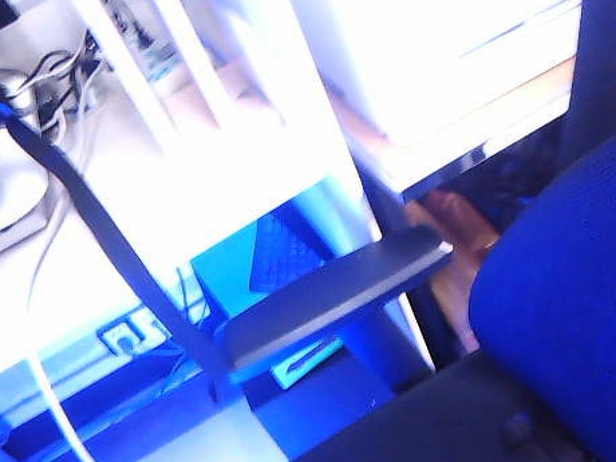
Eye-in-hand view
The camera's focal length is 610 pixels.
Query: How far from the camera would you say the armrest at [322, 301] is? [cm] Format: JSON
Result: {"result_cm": 60.2}
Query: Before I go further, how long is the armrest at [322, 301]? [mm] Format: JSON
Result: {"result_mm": 244}
